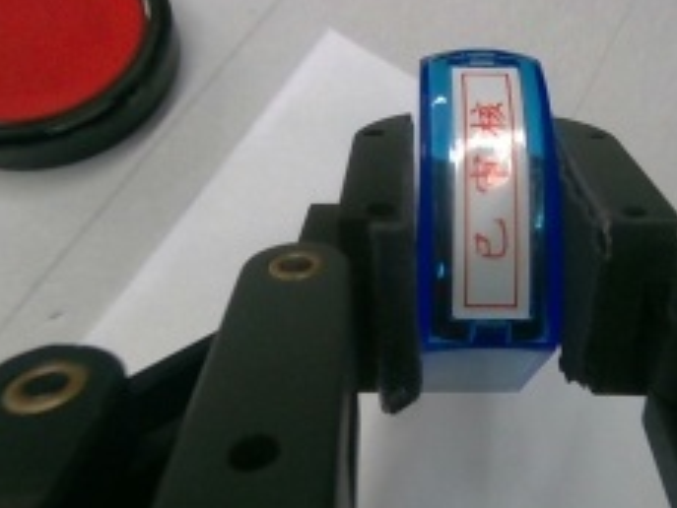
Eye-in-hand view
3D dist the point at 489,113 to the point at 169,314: 9.9 centimeters
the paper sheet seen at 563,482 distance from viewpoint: 14.2 centimeters
